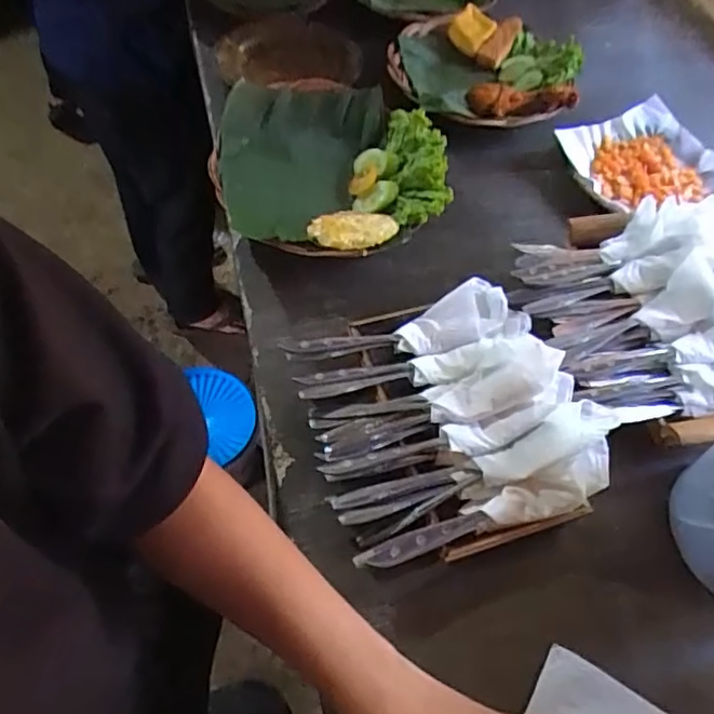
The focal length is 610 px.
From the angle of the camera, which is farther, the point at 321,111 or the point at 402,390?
the point at 321,111

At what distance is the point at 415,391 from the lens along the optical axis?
1.747 feet

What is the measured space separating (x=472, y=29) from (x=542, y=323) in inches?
20.16

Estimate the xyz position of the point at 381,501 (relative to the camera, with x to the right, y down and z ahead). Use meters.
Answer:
(0.019, 0.111, 0.471)

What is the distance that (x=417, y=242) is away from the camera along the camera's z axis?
667mm

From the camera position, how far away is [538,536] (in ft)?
1.562

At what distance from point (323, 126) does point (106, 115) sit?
0.686 m

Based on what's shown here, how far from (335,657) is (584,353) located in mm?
325

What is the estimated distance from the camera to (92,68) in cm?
110.3

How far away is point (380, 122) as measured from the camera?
74.4cm

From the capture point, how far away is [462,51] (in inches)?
34.29

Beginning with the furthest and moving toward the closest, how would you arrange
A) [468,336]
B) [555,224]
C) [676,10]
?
[676,10], [555,224], [468,336]

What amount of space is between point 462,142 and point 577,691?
0.597 m

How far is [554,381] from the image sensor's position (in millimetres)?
504

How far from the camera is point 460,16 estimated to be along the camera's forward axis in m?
0.836

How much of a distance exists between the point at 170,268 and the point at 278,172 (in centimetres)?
89.7

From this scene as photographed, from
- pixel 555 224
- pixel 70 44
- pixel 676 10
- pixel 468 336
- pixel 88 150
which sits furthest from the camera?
pixel 88 150

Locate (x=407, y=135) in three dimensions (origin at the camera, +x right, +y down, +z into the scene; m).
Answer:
(0.057, -0.249, 0.681)

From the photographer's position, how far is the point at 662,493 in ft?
1.673

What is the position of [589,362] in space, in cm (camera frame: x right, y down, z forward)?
(20.3, 0.5, 53.0)

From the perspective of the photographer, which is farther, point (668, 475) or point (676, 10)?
point (676, 10)

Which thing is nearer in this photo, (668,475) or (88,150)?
(668,475)

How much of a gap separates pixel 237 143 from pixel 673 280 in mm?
477
